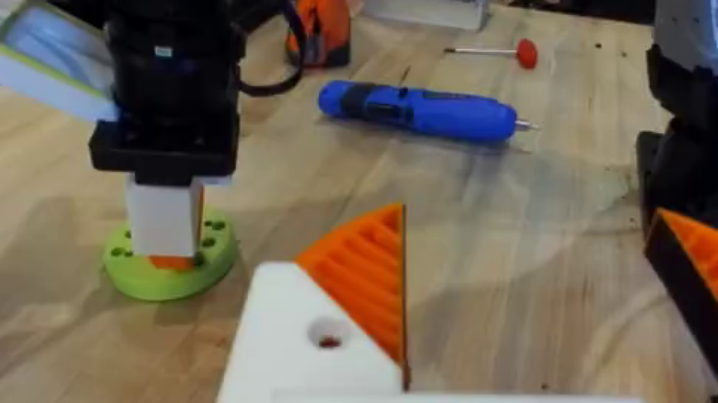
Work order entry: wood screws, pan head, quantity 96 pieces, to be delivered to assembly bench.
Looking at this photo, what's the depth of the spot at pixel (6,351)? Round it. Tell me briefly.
From where the picture was taken, the spot at pixel (6,351) is about 35 cm away.

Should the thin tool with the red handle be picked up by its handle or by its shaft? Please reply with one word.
Handle

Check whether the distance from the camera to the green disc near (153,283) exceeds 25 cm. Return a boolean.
True

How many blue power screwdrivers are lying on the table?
There is one blue power screwdriver on the table.

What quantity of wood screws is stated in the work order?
The work order states a quantity of 96 pieces.

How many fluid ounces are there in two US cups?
There are 16 US fluid ounces in two US cups.

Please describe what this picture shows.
The picture shows a wooden work surface with tools and a round green base on it, viewed past white and orange gripper parts, with black robotic hardware on both sides.

